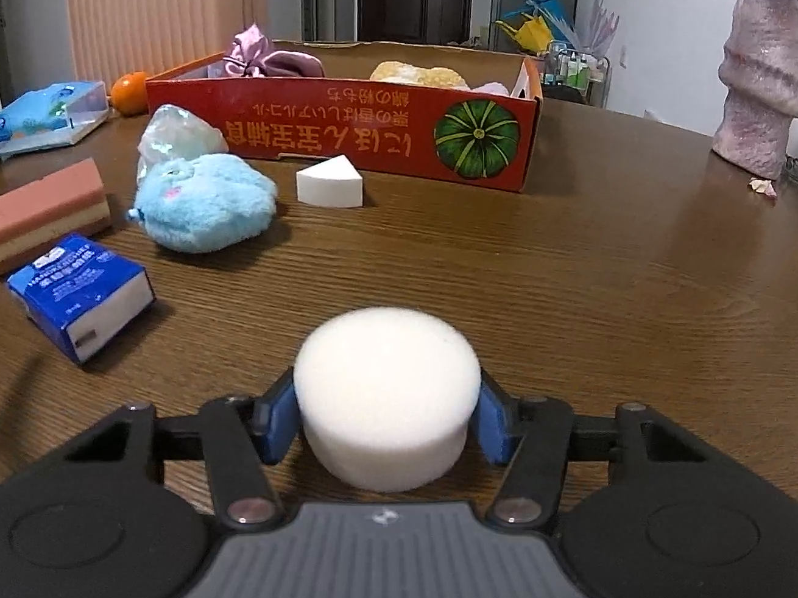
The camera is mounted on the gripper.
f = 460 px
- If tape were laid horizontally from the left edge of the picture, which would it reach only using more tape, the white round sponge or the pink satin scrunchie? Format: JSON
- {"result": "the white round sponge"}
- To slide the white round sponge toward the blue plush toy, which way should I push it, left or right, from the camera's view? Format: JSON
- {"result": "left"}
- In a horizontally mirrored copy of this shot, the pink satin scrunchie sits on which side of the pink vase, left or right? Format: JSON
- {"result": "right"}
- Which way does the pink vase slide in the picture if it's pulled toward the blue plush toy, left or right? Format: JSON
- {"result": "left"}
